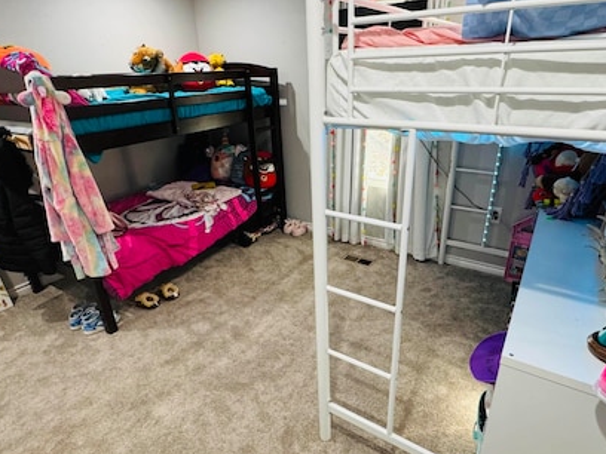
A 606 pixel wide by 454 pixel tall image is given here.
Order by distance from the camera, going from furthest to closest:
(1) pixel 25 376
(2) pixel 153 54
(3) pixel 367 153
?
1. (3) pixel 367 153
2. (2) pixel 153 54
3. (1) pixel 25 376

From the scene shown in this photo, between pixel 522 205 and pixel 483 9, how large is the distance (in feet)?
7.53

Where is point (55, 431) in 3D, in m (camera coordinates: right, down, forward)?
(-1.17, 0.98, 1.78)

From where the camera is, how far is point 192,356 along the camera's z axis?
221 cm

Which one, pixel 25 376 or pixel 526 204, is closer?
pixel 25 376

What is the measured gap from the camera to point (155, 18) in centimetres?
345

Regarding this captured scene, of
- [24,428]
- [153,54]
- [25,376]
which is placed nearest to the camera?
[24,428]

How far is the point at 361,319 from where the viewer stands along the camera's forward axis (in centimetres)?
247

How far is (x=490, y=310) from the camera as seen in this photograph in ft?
8.11

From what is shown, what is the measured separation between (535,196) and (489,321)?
0.89 meters

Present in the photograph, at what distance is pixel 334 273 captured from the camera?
3037mm

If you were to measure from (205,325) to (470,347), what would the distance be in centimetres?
167

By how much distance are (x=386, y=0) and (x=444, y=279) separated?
2177mm

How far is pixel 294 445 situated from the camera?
64.7 inches

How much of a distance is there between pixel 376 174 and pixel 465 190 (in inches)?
29.9

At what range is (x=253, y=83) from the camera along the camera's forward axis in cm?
352

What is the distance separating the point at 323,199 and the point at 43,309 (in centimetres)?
251

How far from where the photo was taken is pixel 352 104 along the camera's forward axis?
3.90ft

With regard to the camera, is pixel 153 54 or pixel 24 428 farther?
pixel 153 54

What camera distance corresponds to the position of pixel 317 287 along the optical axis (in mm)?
1397

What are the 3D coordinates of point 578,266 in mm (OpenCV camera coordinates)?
(1274, 185, 1668)

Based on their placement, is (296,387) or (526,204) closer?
(296,387)

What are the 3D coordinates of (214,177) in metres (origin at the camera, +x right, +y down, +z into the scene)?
(-0.88, -0.49, 3.79)
